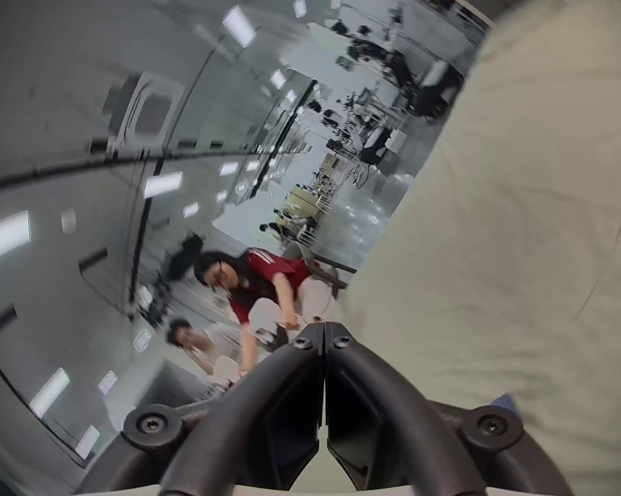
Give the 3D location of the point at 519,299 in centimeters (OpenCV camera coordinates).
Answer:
(30.6, 8.8, 27.1)

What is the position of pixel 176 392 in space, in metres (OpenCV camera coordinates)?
(-3.585, 3.999, 5.275)

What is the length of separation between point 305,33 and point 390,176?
15.220ft

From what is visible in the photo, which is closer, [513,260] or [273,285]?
[513,260]

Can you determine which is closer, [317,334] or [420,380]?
[317,334]

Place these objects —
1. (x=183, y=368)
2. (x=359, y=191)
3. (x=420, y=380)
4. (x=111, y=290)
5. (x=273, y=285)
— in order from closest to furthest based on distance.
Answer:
(x=420, y=380), (x=273, y=285), (x=359, y=191), (x=111, y=290), (x=183, y=368)

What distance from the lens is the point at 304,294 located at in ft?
4.48

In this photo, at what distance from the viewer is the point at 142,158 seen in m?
3.41

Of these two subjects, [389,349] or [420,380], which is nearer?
[420,380]

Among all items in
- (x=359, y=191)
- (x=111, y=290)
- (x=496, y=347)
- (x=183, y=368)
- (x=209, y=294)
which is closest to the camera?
(x=496, y=347)

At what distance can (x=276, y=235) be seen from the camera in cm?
705.9

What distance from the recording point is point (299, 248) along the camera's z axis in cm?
166.0

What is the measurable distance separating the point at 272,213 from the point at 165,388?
593.8cm

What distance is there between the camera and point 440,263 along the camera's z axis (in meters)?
0.51

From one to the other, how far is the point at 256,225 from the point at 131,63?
5179mm

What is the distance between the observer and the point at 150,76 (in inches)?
81.50

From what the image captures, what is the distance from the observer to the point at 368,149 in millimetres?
3670

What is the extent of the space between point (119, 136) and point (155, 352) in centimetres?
606.2

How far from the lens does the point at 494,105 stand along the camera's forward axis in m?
0.49

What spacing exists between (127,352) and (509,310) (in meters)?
8.11

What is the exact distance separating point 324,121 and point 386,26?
1867mm

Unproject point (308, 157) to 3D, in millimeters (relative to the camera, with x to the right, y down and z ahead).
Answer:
(-71, -2645, 6787)

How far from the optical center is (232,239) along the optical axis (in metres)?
6.85
